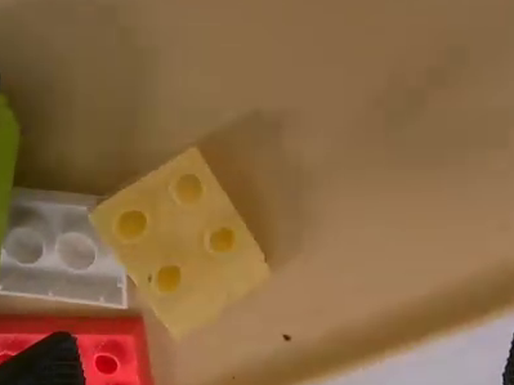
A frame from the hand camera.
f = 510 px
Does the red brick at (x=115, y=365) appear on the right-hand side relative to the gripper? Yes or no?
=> No
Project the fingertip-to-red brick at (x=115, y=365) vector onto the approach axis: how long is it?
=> About 50 mm along the axis.
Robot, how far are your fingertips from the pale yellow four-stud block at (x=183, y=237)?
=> 50 mm in a straight line.
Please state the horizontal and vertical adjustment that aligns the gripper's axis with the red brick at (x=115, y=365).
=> It's 59 mm left and 55 mm down in the gripper's frame.
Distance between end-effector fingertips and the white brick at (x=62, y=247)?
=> Approximately 91 mm.
